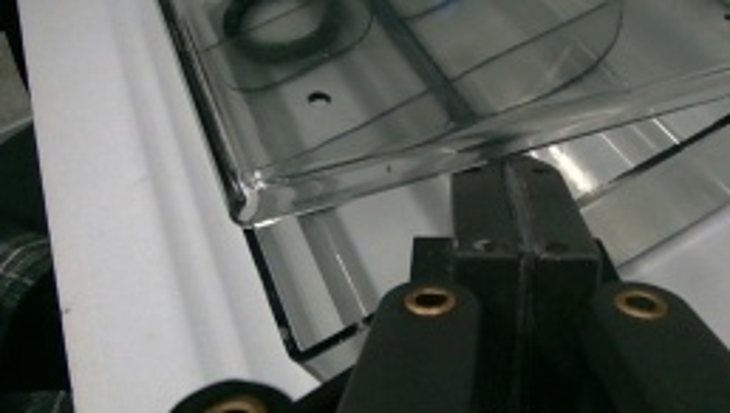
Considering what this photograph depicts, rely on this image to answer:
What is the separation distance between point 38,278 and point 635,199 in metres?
0.228

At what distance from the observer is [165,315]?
18.6cm

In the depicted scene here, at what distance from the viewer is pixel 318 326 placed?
168 mm

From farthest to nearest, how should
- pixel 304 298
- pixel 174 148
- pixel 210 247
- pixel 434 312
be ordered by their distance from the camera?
1. pixel 174 148
2. pixel 210 247
3. pixel 304 298
4. pixel 434 312

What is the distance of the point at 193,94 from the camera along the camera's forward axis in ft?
0.533

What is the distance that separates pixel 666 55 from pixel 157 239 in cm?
16.2

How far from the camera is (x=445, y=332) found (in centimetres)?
6.5

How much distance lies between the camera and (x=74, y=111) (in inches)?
9.67

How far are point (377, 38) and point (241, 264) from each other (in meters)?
0.092

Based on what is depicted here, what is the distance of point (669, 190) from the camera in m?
0.133

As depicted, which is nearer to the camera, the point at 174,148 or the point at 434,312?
the point at 434,312

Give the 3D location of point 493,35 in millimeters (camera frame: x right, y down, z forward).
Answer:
(45, -60, 208)

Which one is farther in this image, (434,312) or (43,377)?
(43,377)

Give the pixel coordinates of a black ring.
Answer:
[281, 15]

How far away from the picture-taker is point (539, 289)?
0.239 ft

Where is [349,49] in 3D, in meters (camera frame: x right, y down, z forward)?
(-0.005, -0.057, 0.220)

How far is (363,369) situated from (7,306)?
239mm

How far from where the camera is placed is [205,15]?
250 mm
